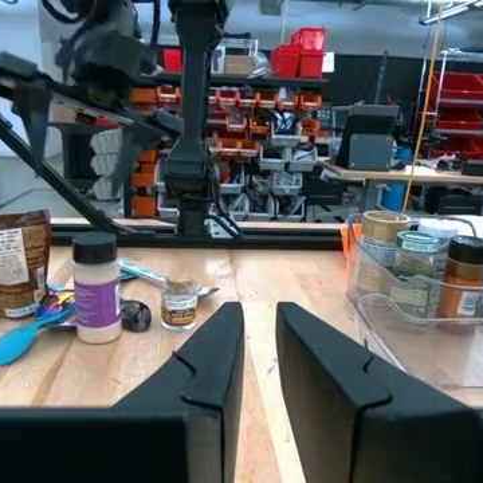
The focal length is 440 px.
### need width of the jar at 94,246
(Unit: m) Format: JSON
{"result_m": 0.043}

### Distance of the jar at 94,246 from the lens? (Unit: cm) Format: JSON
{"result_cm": 42.3}

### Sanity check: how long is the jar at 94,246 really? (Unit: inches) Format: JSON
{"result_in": 4.5}

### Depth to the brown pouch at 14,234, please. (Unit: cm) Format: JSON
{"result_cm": 46.7}

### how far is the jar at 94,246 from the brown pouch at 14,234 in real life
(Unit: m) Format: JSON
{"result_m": 0.110}

